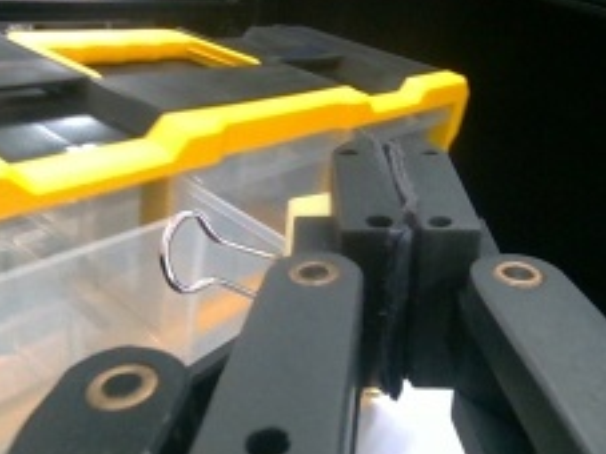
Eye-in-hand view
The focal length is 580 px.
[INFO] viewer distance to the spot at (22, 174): 18 centimetres.
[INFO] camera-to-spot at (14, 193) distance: 17 centimetres.
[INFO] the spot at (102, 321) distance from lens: 20 centimetres.
